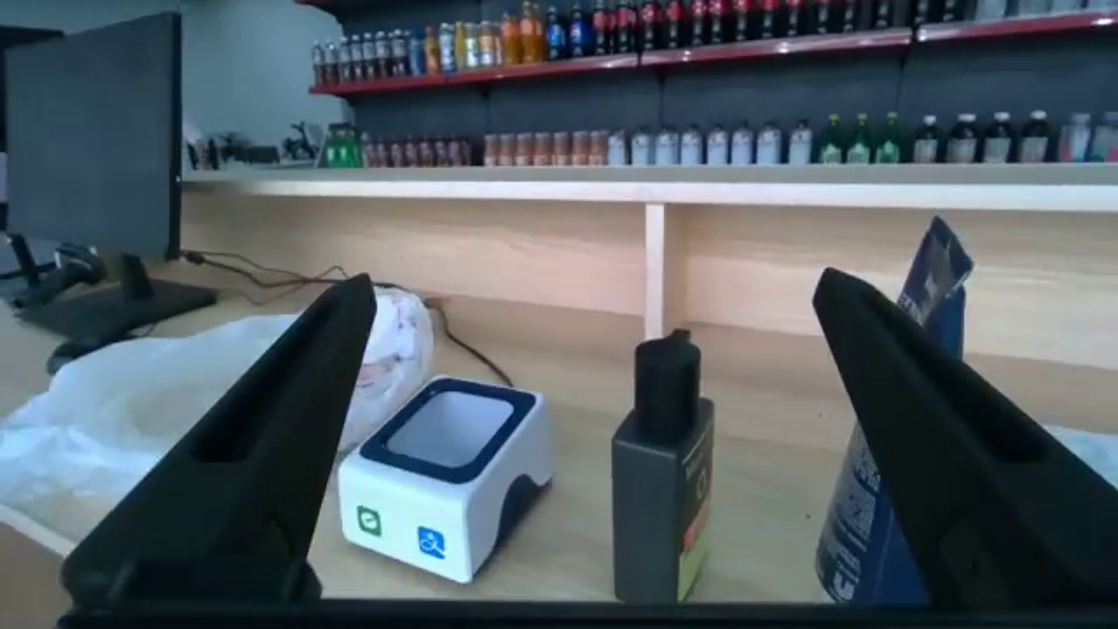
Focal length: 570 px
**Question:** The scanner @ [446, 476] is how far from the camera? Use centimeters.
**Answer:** ~31.8 cm

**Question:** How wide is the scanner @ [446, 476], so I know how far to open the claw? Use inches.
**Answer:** ~5.1 in

